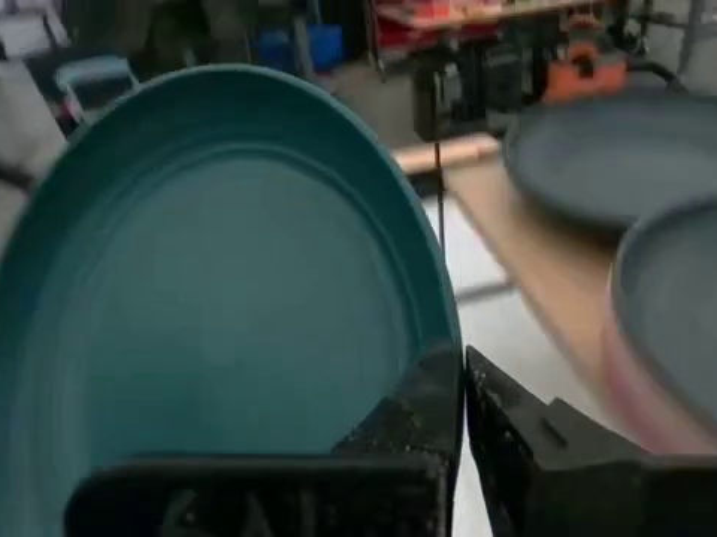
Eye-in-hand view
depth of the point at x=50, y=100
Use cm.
222.1 centimeters.
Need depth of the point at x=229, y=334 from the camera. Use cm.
16.0 centimeters.
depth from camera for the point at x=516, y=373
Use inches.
15.8 inches.
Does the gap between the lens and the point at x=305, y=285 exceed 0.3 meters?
No.
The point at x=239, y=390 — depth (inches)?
6.1 inches.
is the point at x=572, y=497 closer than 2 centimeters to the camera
No.
